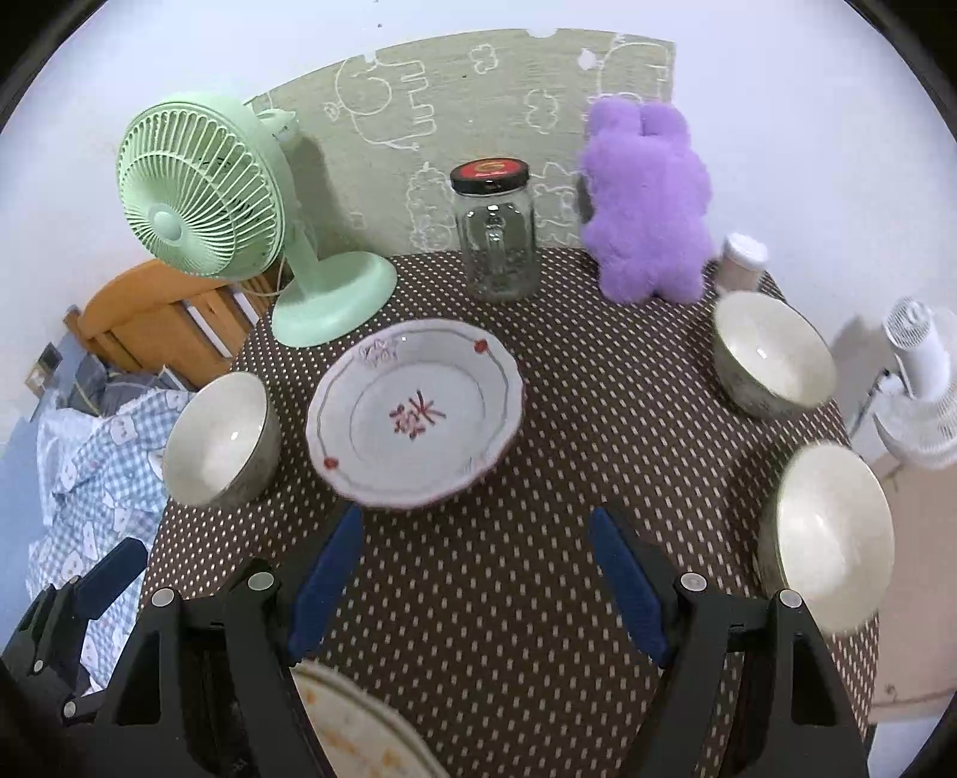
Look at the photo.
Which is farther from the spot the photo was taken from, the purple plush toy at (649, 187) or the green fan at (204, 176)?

the purple plush toy

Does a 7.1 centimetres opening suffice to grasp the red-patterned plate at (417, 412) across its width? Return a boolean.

false

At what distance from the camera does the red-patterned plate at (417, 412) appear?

30.1 centimetres

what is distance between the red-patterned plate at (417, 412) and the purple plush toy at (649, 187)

29.3 centimetres

